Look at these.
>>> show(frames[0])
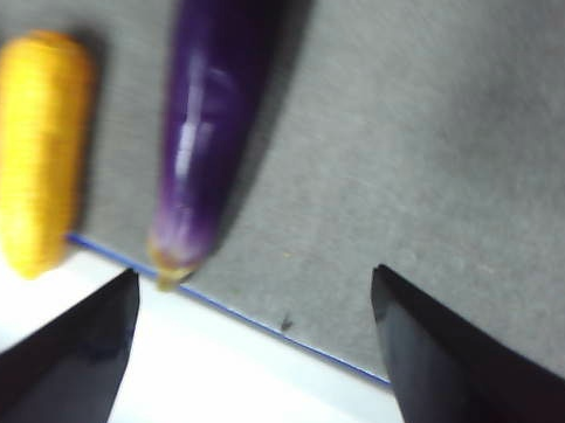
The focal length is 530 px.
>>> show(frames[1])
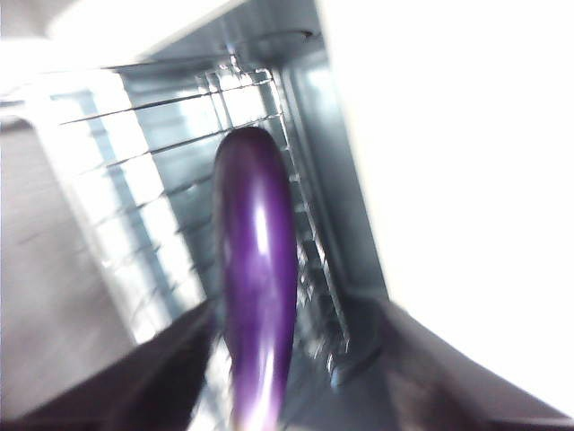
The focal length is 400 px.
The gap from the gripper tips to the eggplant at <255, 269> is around 9.7 cm.
